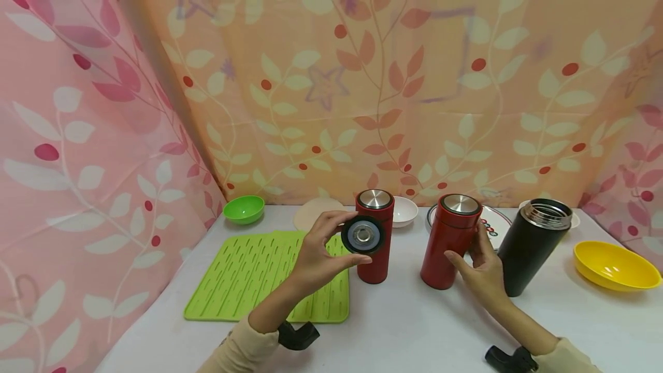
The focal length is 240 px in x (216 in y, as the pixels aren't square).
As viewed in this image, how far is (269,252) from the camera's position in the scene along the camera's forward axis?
0.593 metres

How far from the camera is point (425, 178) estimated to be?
0.652 m

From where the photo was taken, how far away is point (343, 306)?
463 millimetres

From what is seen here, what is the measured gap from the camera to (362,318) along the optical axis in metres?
0.444

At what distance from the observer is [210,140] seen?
24.54 inches

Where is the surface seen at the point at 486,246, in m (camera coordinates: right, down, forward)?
(0.245, 0.106, 0.386)

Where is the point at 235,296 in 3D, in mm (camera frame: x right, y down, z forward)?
(-197, 250, 495)

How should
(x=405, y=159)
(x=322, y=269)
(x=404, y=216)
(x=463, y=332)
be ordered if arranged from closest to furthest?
1. (x=322, y=269)
2. (x=463, y=332)
3. (x=405, y=159)
4. (x=404, y=216)

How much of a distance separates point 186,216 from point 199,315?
24.4 centimetres

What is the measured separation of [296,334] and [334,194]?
44.9 cm

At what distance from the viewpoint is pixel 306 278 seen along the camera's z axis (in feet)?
1.006

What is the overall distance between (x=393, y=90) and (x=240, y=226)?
1.786 feet

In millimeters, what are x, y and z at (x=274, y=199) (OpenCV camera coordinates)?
(-184, 46, 768)

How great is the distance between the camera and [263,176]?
700 millimetres

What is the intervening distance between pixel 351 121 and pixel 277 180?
11.41 inches

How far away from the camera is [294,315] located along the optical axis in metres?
0.454

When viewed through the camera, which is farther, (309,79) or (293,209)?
(293,209)

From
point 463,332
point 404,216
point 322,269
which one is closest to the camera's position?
point 322,269

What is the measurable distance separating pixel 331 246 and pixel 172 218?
0.389 meters

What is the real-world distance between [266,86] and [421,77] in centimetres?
33.2

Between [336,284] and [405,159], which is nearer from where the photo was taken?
[336,284]

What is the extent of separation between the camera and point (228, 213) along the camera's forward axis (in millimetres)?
700
